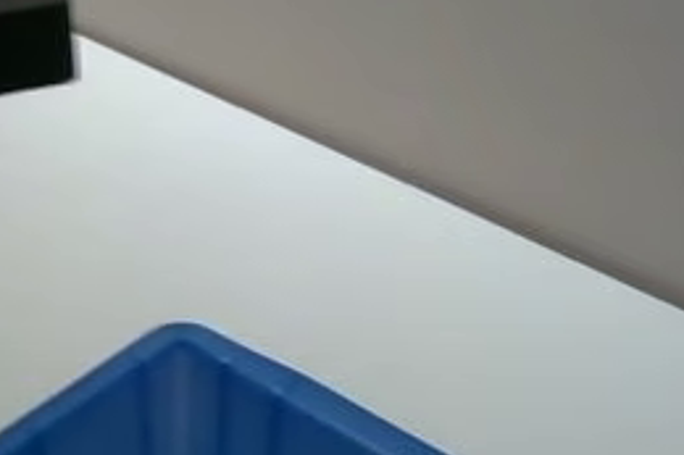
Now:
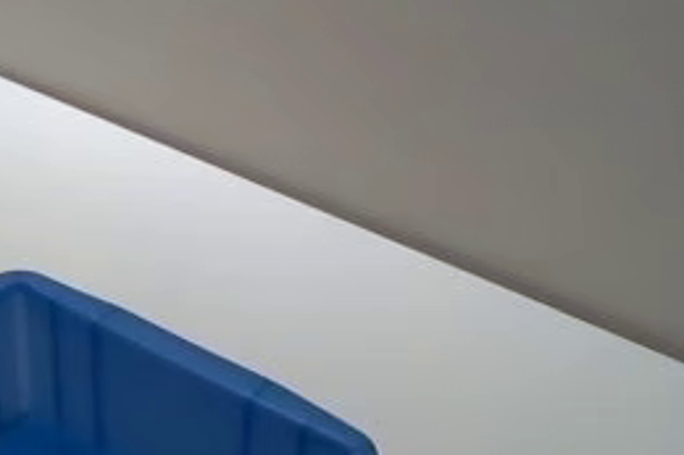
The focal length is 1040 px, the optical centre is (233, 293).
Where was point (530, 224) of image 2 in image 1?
out of view
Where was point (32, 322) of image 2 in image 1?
[196, 383]
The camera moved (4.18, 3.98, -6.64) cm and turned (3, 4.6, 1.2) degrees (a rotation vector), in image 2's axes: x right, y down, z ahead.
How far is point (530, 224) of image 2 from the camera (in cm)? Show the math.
Match in image 1: out of view, so can't triangulate
Depth by eye ≈ 55.5 cm
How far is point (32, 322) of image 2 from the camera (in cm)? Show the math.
Match in image 1: (196, 383)
Lens distortion: small
Without the rotation = (196, 383) rotated by (-3, -4.6, -1.2) degrees = (114, 441)
Shift in y = 441 - 322 = 119 px
Pixels from centre = 441 - 293 = 148 px
Depth = (focal length * move down - pixels from centre * move ahead) / shift = (1040 * 3.98 - 148 * (-6.64)) / 119 = (4139.2 - (-982.72)) / 119 = 5121.92 / 119 = 43.0 cm
